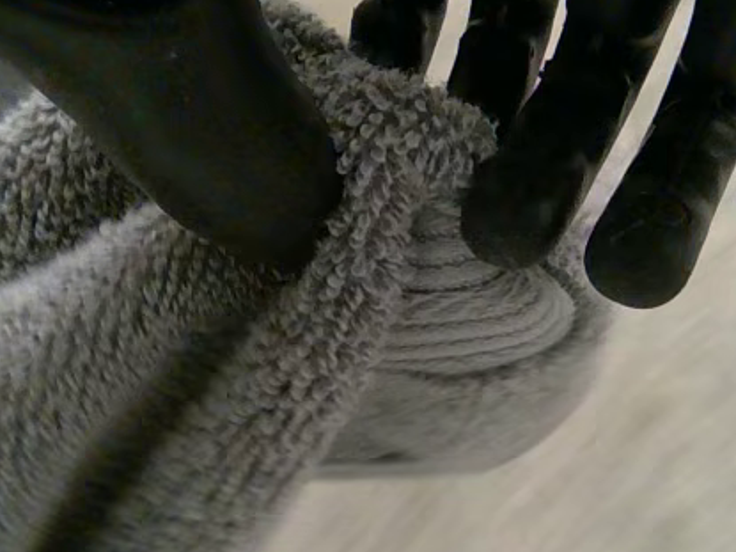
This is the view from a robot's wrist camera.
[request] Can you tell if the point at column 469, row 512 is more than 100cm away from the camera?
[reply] no
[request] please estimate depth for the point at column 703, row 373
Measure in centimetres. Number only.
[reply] 50.0
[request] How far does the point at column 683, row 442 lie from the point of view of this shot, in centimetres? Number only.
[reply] 48.8
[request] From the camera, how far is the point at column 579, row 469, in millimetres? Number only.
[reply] 509
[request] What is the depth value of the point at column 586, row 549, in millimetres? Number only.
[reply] 488
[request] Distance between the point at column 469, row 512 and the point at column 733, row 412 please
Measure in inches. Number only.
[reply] 8.2
